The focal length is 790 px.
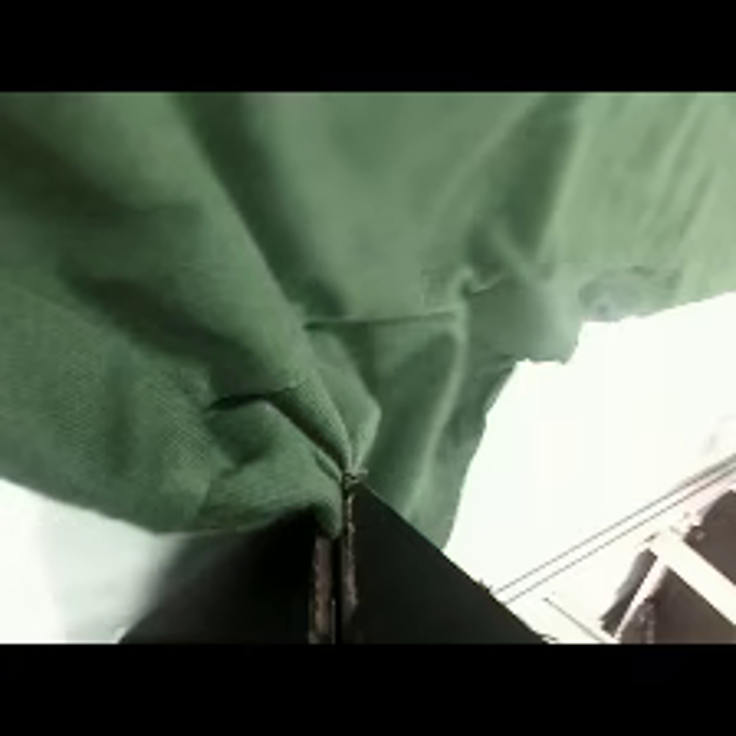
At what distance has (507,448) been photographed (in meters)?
0.327

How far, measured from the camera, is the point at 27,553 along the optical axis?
0.172 m

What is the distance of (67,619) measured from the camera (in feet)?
0.625

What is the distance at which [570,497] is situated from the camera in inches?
16.17

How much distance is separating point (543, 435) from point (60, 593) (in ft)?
0.741

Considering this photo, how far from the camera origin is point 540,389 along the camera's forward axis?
32.1 centimetres

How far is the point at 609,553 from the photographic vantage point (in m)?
0.508

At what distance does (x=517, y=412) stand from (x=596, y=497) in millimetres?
153

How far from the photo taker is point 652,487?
50.3 centimetres

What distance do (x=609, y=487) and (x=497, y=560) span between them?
103 millimetres

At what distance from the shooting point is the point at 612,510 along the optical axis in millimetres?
473

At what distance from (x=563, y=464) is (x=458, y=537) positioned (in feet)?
0.256

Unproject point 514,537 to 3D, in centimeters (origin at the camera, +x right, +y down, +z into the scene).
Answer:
(8.3, 7.6, 38.3)

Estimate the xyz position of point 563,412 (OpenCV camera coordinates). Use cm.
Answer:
(9.7, 1.4, 34.9)

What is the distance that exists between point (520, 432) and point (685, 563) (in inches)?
11.13

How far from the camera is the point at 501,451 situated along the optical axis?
1.059ft

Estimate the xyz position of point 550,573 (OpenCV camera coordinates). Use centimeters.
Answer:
(11.9, 11.0, 45.2)

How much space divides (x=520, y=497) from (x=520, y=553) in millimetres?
50
